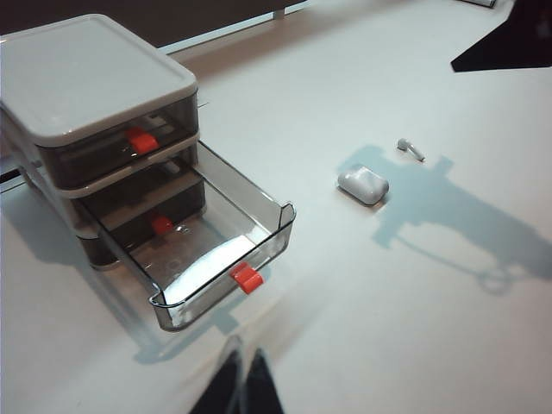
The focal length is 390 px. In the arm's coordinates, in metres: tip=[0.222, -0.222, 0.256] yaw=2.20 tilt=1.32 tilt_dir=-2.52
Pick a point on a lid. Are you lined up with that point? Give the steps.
Lid: pixel (81, 75)
Where the gripper would land if lowered vertically: below the image
Gap right in the image ≈ -0.154 m
Gap up in the image ≈ 0.256 m
Image right, in the arm's axes = (cos(yaw), sin(yaw)) = (cos(2.20), sin(2.20)) = (-0.589, 0.808)
Image up, in the arm's axes = (-sin(yaw), cos(yaw)) = (-0.808, -0.589)
Move = gap right × image right + gap up × image up = -0.154 × (-0.589, 0.808) + 0.256 × (-0.808, -0.589) = (-0.116, -0.275) m
Goal = tip + move = (0.222, -0.222) + (-0.116, -0.275) = (0.106, -0.497) m
Distance to move = √((-0.116)² + (-0.275)²) = 0.298 m
Lined up (within 0.02 m)? 0.298 ≥ 0.02, so no
